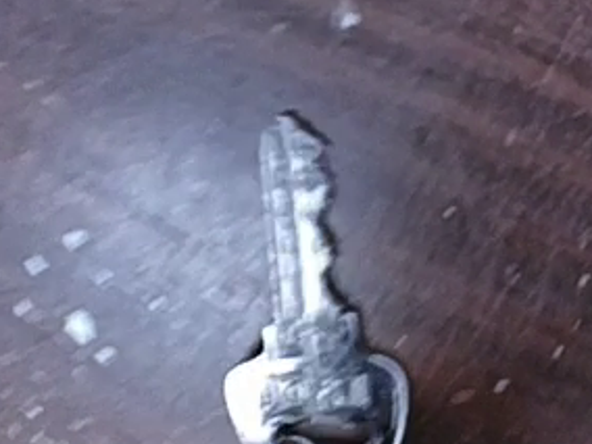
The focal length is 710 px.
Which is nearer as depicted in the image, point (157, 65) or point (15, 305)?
point (157, 65)

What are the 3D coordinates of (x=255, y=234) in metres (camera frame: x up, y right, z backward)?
(-0.002, -0.006, -0.098)

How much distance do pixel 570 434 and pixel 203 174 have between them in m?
0.065

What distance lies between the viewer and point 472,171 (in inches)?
3.42

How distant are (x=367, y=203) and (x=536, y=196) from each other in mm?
22

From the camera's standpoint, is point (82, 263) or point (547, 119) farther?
point (82, 263)

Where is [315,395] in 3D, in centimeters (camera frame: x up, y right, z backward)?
(-2.6, 0.3, -10.3)

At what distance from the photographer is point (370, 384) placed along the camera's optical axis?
0.329 ft

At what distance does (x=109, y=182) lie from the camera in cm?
10.1

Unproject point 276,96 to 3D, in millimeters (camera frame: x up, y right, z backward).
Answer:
(16, -3, -90)

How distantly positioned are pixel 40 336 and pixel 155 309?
0.98 inches

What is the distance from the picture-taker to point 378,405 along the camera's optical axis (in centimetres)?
10.1

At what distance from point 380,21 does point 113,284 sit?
0.057 m

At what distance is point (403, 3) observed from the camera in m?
0.082

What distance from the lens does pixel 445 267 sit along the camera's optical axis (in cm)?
9.2

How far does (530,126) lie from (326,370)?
45 millimetres

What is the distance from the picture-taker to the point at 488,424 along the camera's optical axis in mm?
98

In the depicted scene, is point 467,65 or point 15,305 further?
point 15,305

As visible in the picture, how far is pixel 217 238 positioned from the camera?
0.326ft

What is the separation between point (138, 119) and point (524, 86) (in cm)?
5.2

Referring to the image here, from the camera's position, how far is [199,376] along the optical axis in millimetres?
108
